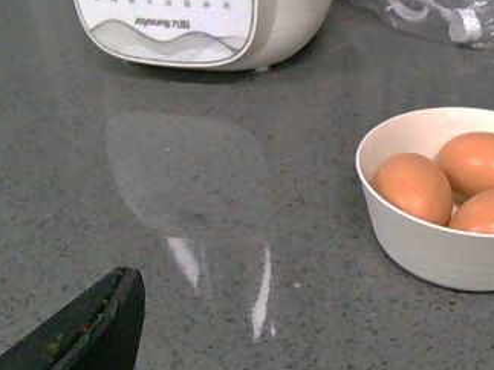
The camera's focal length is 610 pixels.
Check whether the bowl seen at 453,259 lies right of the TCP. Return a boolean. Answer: true
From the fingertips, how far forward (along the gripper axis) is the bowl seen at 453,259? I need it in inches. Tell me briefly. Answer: Estimated 5.3 inches.
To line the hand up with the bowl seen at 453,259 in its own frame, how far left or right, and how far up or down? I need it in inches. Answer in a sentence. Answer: It's 1.8 inches to the right and 4.3 inches down.
